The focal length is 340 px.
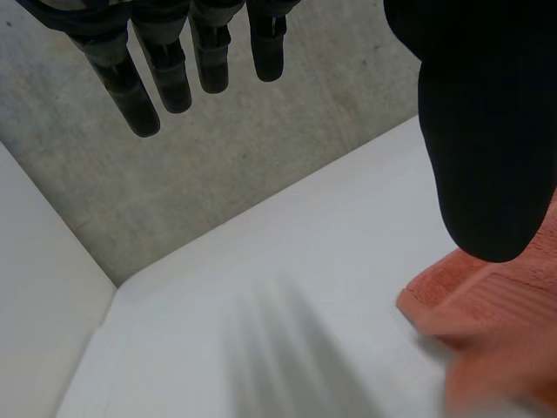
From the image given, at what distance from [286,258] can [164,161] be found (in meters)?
0.34

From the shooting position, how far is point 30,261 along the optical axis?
481 mm

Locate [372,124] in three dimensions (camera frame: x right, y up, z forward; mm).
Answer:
(202, 190, 737)

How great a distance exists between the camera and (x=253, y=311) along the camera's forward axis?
1.304 feet

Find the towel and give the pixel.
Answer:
[505,305]

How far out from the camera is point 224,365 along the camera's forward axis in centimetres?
33.3

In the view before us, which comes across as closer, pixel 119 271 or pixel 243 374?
pixel 243 374

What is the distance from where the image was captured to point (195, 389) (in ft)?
1.04

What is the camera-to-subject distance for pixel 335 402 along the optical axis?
25.2cm

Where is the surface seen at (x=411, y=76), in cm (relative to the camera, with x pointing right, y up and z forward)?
(28.3, 29.1, 72.8)

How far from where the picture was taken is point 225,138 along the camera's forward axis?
67.2cm

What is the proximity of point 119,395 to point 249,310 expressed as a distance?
160 mm

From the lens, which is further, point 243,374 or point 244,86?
point 244,86

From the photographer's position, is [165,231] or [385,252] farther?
[165,231]

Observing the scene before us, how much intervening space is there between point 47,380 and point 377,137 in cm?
69.6

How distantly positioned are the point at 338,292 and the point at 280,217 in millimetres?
258

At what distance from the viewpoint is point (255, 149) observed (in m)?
0.69

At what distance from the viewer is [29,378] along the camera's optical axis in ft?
1.22
